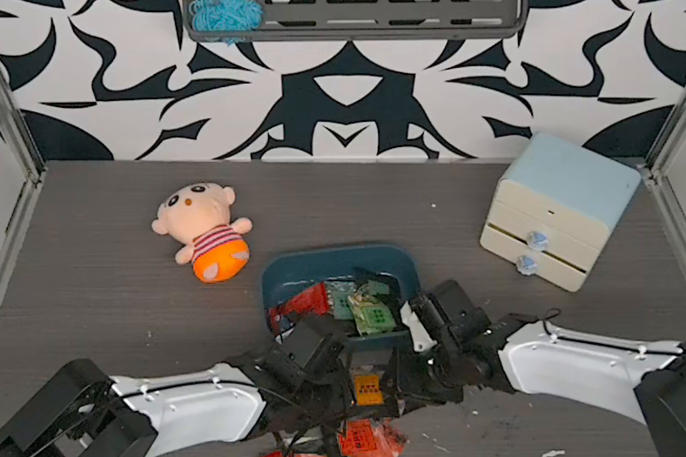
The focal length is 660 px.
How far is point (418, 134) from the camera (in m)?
1.226
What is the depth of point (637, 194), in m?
1.016
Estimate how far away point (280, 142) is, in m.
1.232
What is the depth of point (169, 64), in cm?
110.4
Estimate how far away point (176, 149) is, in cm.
124.5
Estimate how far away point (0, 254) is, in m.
1.162
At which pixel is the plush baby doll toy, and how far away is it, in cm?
(198, 214), 104.7 cm
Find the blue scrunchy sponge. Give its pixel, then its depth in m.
(228, 16), 0.921 m
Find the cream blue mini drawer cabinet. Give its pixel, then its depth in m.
(551, 215), 0.973 m
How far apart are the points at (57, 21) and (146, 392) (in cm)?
73.7
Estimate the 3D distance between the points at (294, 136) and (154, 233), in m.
0.331
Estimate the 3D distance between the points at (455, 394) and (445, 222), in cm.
36.2
